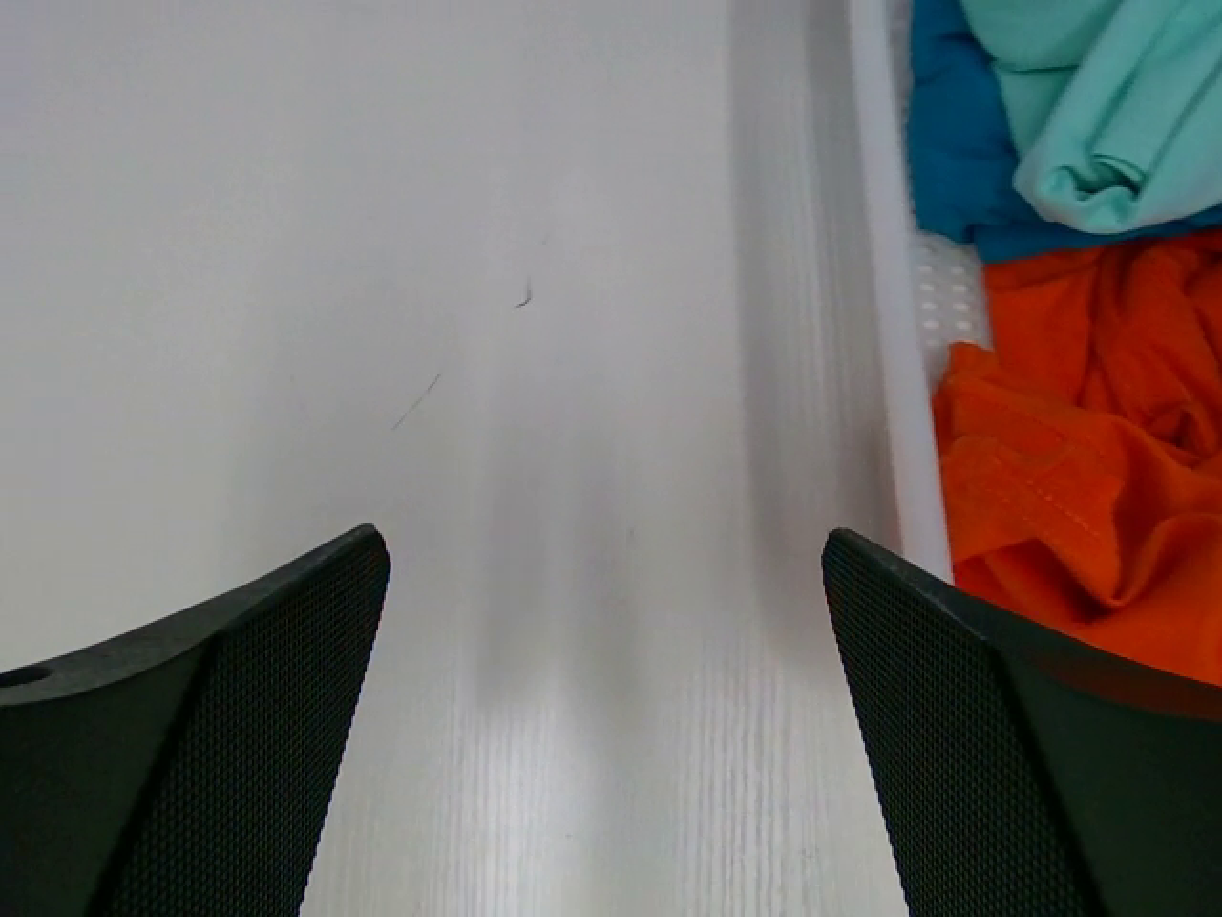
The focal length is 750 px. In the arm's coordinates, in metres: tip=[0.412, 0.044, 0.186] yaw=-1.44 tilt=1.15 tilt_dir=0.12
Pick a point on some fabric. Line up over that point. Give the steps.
Fabric: at (1058, 497)
Spot straight below the gripper: (597, 610)
Error right in the picture ~ 0.126 m
Error up in the picture ~ 0.022 m
Picture right, in the arm's axes = (cos(yaw), sin(yaw)) = (cos(-1.44), sin(-1.44)) = (0.130, -0.991)
Picture up, in the arm's axes = (-sin(yaw), cos(yaw)) = (0.991, 0.130)
Move = error right * picture right + error up * picture up = 0.126 * (0.130, -0.991) + 0.022 * (0.991, 0.130) = (0.038, -0.122) m
Target = tip + move = (0.412, 0.044) + (0.038, -0.122) = (0.450, -0.078) m
Length of the move = sqrt(0.038**2 + (-0.122)**2) = 0.128 m
Lined up before moving (within 0.02 m)? 0.128 >= 0.02, so no
